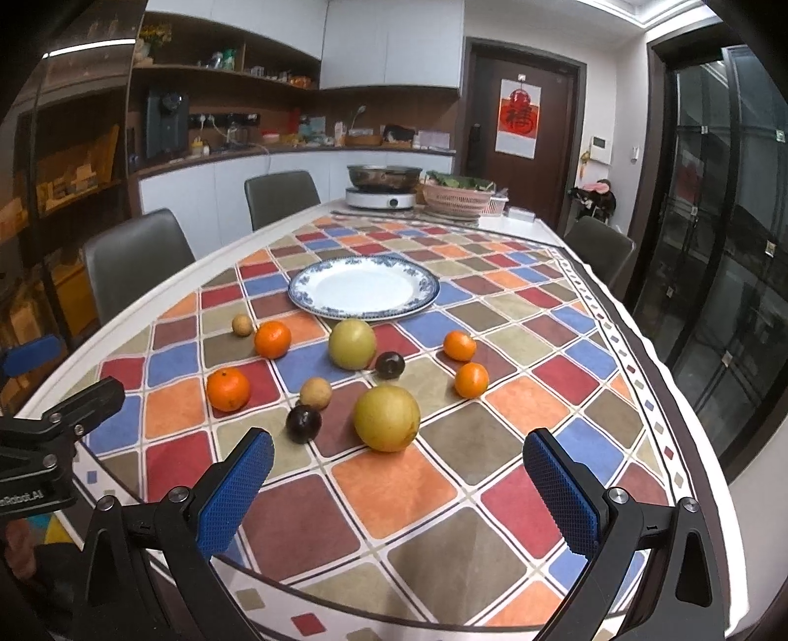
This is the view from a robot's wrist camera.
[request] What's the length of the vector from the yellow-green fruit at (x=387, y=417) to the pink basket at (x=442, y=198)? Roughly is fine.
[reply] 0.81 m
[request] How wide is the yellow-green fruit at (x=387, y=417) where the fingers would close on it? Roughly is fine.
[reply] 0.05 m
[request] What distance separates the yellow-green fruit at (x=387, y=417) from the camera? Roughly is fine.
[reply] 0.20 m
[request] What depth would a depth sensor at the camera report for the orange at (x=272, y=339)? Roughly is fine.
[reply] 0.28 m
